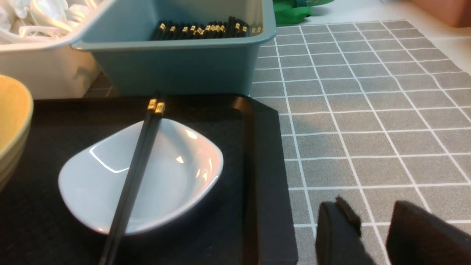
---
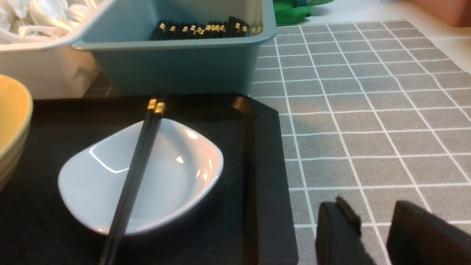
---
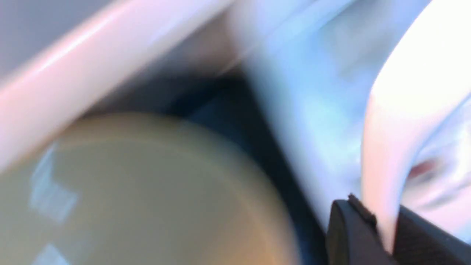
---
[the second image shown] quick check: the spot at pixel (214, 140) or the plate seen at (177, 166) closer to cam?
the plate seen at (177, 166)
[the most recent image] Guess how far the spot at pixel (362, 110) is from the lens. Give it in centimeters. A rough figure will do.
24cm
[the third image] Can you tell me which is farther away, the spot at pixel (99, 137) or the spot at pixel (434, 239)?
the spot at pixel (99, 137)
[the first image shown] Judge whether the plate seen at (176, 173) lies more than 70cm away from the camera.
no
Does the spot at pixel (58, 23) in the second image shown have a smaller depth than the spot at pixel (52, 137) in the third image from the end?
no
